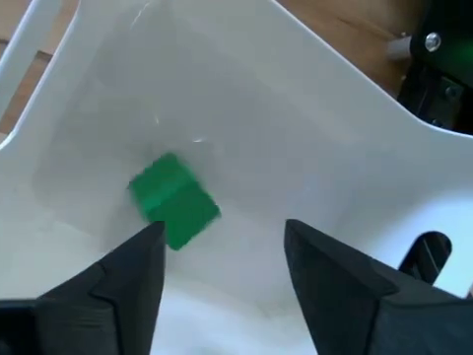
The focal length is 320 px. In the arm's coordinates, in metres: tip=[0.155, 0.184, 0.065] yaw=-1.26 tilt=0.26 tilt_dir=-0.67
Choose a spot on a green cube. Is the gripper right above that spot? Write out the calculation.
Green cube: at (173, 200)
Where the gripper would land: (195, 191)
Gap right in the picture ≈ -0.012 m
Gap up in the picture ≈ -0.004 m
Picture right, in the arm's axes = (cos(yaw), sin(yaw)) = (cos(-1.26), sin(-1.26)) = (0.306, -0.952)
Picture up, in the arm's axes = (-sin(yaw), cos(yaw)) = (0.952, 0.306)
Move = gap right * picture right + gap up * picture up = -0.012 * (0.306, -0.952) + (-0.004) * (0.952, 0.306) = (-0.007, 0.010) m
Goal = tip + move = (0.155, 0.184) + (-0.007, 0.010) = (0.148, 0.194) m
Distance to move = sqrt((-0.007)^2 + 0.010^2) = 0.012 m
Lined up (within 0.02 m)? 0.012 < 0.02, so yes
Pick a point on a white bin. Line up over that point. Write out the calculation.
White bin: at (202, 79)
Where the gripper would land: (195, 191)
Gap right in the picture ≈ 0.010 m
Gap up in the picture ≈ 0.057 m
Picture right, in the arm's axes = (cos(yaw), sin(yaw)) = (cos(-1.26), sin(-1.26)) = (0.306, -0.952)
Picture up, in the arm's axes = (-sin(yaw), cos(yaw)) = (0.952, 0.306)
Move = gap right * picture right + gap up * picture up = 0.010 * (0.306, -0.952) + 0.057 * (0.952, 0.306) = (0.057, 0.008) m
Goal = tip + move = (0.155, 0.184) + (0.057, 0.008) = (0.212, 0.192) m
Distance to move = sqrt(0.057^2 + 0.008^2) = 0.058 m
Lined up before moving (within 0.02 m)? 0.058 >= 0.02, so no
